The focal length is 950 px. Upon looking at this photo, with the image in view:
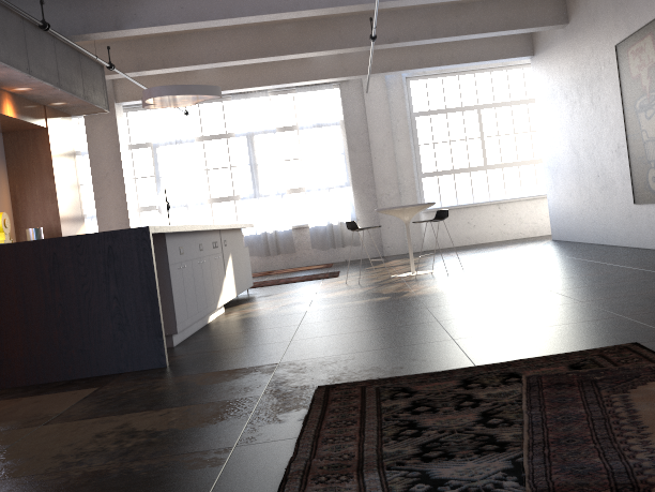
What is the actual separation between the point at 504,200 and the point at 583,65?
21.7 feet

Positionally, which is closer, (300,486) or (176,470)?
(300,486)

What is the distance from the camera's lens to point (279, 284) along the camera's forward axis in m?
14.6

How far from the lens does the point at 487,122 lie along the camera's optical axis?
66.9 feet

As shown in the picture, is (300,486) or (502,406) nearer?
(300,486)

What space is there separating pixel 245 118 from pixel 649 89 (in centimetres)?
1083

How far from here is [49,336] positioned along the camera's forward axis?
21.7 feet

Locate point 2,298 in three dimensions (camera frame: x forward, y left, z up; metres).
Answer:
(6.61, 2.16, -0.35)

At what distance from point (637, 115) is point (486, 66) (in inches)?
352

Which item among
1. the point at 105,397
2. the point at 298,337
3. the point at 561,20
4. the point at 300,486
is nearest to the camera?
the point at 300,486

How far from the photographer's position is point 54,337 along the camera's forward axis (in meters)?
6.61

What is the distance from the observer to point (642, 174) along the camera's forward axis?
1167 cm

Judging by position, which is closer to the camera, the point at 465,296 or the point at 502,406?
the point at 502,406

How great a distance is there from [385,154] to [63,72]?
9728 millimetres

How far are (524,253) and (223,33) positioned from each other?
5.71 meters

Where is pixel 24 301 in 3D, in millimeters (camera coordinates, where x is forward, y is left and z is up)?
(6603, 2017, -370)

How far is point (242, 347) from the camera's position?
7.08m

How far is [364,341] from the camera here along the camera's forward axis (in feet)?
21.3

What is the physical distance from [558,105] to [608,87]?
3.17 metres

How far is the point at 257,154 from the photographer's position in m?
20.3

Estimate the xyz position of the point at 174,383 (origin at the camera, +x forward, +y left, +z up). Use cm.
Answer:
(576, 89, -81)

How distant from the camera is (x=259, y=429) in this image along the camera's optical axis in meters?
4.06

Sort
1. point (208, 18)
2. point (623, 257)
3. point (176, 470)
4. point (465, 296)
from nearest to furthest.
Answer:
point (176, 470)
point (465, 296)
point (623, 257)
point (208, 18)
